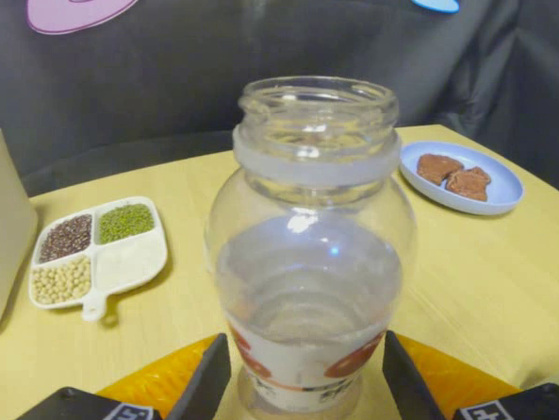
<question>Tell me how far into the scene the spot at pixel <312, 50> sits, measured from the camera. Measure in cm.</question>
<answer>54.1 cm</answer>
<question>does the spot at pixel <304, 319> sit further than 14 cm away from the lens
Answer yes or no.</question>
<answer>no</answer>
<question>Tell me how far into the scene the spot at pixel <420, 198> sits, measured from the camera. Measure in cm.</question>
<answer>38.2 cm</answer>
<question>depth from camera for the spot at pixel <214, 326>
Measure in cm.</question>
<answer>20.3 cm</answer>
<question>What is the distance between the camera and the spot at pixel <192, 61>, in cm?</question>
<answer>48.6 cm</answer>
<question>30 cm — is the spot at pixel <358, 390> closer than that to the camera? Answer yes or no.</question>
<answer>yes</answer>
